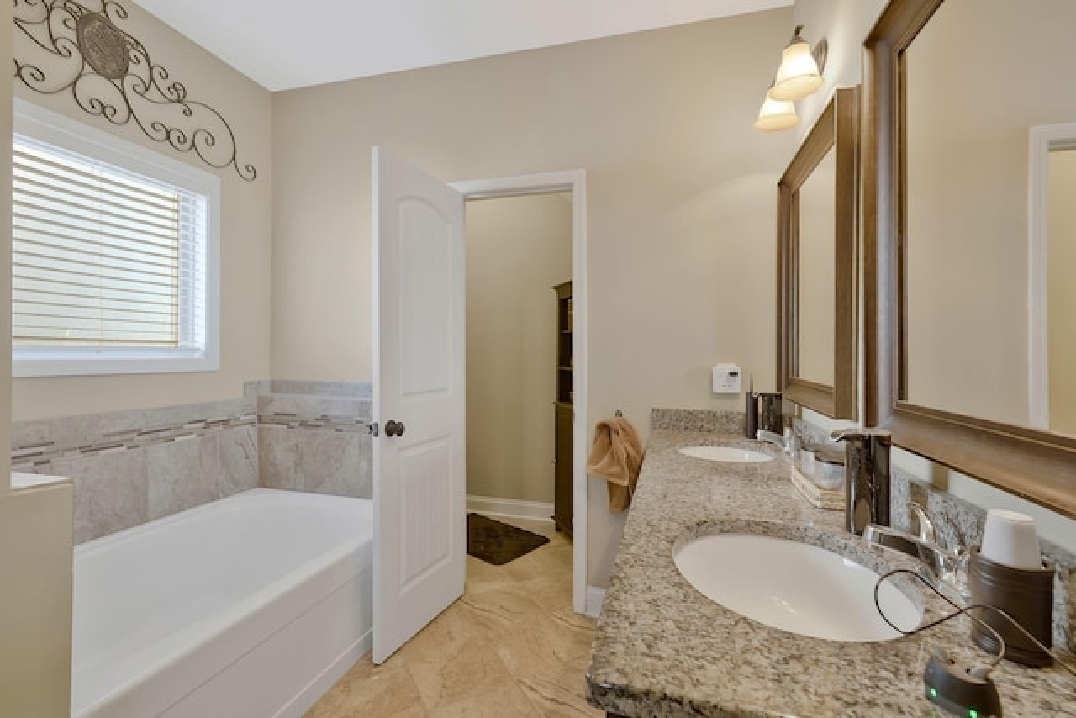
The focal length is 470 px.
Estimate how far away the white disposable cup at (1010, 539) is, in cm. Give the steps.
Edges: (979, 550), (1040, 550)
True size ≈ 6.5 cm
Size in pixels = 1040 − 979 = 61 px
Depth = focal length × true size / size in pixels = 470 × 6.5 / 61 = 50.1 cm
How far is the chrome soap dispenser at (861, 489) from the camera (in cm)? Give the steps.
Edges: (844, 429), (861, 535)
True size ≈ 19.2 cm
Size in pixels = √((861 − 844)² + (535 − 429)²) = 107 px
Depth = focal length × true size / size in pixels = 470 × 19.2 / 107 = 84.3 cm
